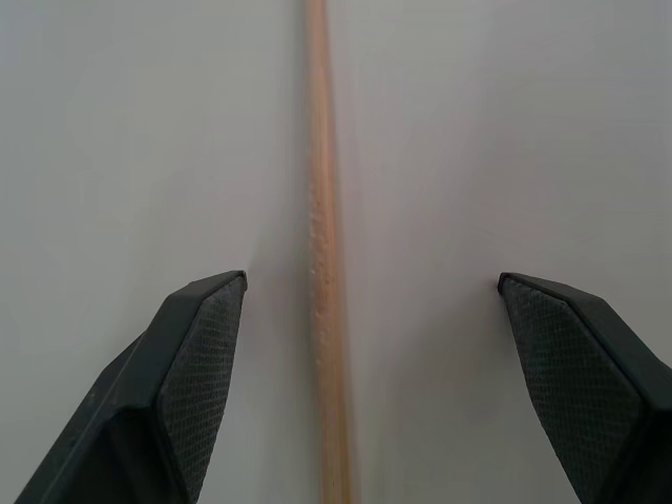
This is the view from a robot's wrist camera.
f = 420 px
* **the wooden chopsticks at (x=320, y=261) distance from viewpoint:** 10.1 cm.
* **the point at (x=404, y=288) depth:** 10.2 cm.
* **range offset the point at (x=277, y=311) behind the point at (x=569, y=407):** 3.0 cm.
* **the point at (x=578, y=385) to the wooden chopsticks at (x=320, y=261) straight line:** 5.8 cm.
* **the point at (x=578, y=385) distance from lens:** 6.9 cm.
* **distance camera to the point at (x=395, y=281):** 10.2 cm.
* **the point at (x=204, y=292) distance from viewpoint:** 7.8 cm.
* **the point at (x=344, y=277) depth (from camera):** 10.3 cm.
